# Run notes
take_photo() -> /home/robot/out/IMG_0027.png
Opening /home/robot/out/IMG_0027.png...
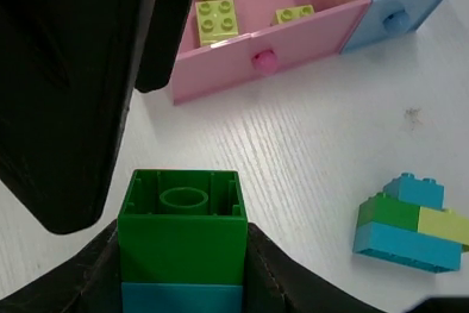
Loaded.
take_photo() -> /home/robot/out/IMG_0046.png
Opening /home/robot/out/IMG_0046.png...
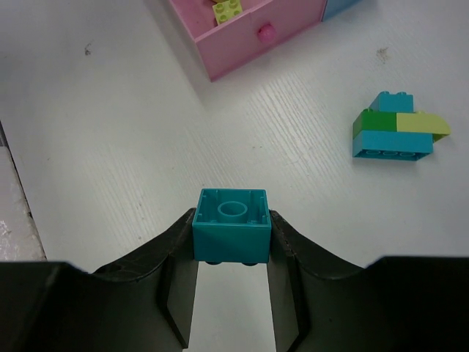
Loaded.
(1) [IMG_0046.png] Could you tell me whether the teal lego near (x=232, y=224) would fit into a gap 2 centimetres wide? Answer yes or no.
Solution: no
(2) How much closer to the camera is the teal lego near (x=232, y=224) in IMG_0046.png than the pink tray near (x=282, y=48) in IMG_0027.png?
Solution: 23.4 centimetres
